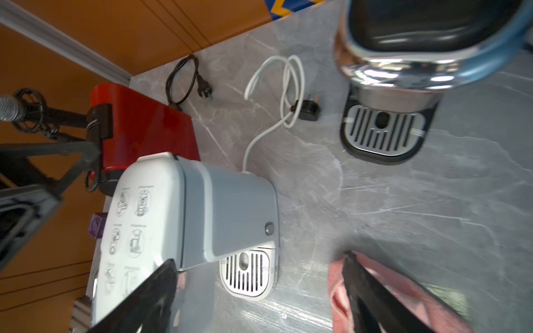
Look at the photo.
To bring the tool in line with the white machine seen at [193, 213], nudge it left.
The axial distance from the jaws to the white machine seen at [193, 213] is 8 centimeters.
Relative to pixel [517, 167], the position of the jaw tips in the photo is lower.
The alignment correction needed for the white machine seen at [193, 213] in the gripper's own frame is 7 centimeters to the left and 4 centimeters down.
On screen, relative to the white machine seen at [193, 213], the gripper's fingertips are lower.
